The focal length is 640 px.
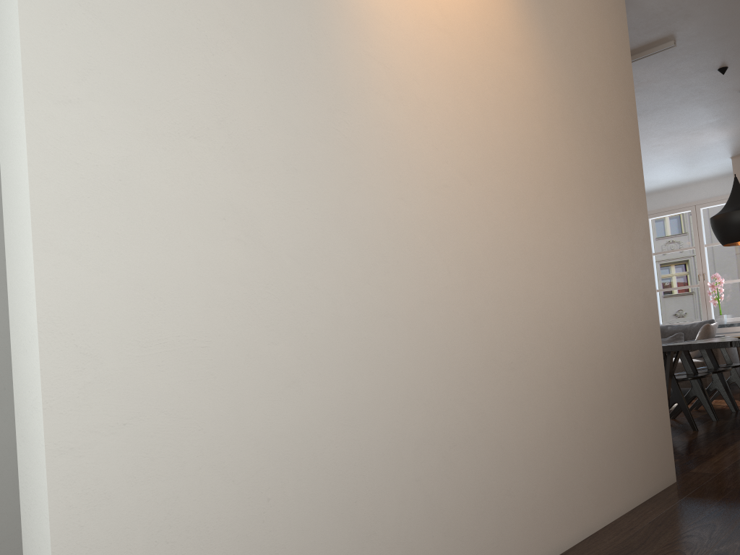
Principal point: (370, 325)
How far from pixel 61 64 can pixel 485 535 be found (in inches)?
67.1

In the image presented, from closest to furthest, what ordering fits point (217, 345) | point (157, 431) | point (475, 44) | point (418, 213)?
point (157, 431)
point (217, 345)
point (418, 213)
point (475, 44)

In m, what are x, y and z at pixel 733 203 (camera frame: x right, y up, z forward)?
(2.77, 0.93, 4.87)

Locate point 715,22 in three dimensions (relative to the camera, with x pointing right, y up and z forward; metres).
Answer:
(2.29, 2.00, 4.22)

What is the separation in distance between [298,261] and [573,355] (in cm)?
147

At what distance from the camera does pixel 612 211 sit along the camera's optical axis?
305cm

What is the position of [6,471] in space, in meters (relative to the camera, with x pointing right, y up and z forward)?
(-1.11, -0.45, 1.95)

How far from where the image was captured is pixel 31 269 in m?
1.11

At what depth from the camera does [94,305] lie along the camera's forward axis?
1.18 metres

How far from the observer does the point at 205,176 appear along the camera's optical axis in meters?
1.38

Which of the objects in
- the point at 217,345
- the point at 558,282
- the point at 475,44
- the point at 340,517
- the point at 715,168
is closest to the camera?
the point at 217,345

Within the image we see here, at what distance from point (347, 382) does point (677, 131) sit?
6.15m

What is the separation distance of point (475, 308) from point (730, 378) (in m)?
5.42

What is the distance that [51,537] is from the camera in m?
1.09

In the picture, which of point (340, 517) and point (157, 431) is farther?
point (340, 517)

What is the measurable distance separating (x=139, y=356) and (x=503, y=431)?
132 centimetres

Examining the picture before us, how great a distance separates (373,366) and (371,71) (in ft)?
2.78

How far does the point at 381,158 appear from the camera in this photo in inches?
71.7

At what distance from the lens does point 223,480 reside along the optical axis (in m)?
1.34

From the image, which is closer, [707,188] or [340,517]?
[340,517]

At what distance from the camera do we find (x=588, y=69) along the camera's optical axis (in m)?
3.00

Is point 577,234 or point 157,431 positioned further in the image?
point 577,234

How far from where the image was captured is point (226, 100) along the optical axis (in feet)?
4.73
